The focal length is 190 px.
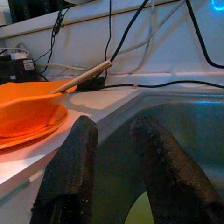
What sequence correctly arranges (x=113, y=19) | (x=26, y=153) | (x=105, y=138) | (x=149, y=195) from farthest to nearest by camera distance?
(x=113, y=19)
(x=105, y=138)
(x=26, y=153)
(x=149, y=195)

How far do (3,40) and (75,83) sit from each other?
2.249 feet

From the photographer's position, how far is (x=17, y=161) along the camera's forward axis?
0.21 m

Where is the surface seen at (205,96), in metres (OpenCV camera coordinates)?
(0.189, -0.032, 0.388)

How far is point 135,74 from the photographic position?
52.1 cm

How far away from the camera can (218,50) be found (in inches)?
15.89

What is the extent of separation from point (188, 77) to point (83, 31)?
31.7cm

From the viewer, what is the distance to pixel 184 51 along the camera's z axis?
17.31 inches

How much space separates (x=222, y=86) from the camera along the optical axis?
0.41m

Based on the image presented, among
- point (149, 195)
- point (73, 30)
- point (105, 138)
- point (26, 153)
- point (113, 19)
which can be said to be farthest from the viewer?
point (73, 30)

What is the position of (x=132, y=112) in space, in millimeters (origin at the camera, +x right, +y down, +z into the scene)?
(37, 1, 350)

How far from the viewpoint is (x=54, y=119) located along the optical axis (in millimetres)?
290

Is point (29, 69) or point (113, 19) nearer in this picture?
point (113, 19)

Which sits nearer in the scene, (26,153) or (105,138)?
(26,153)

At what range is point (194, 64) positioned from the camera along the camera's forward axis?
44.4 cm

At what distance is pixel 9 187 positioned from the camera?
0.17 metres

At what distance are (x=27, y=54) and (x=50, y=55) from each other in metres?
0.10

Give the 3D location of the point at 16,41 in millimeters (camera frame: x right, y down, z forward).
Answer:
(-375, -276, 715)

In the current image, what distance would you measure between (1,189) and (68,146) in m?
0.14

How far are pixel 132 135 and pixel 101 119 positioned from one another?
0.22 m

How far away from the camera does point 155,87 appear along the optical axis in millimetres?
495

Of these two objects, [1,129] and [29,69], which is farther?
[29,69]

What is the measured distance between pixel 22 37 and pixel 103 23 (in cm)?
36.7
